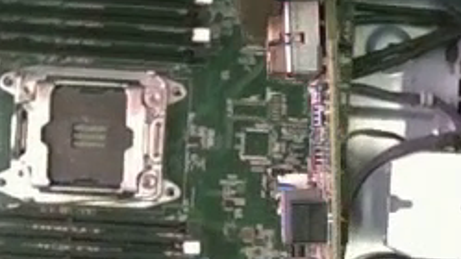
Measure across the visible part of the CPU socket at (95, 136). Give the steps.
Physical size ≈ 8.3 cm
Edge pixels: (13, 133), (163, 139)
Apparent size = sqrt((163 - 13)^2 + (139 - 133)^2) = 150 px
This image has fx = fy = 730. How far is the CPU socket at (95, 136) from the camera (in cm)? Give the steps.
Depth = focal length * physical size / apparent size = 730 * 8.3 / 150 = 40.4 cm
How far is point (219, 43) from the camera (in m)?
0.41
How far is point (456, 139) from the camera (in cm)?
35.0
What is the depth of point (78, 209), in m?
0.40
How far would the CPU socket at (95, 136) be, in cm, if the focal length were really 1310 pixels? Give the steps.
Depth = focal length * physical size / apparent size = 1310 * 8.3 / 150 = 72.5 cm
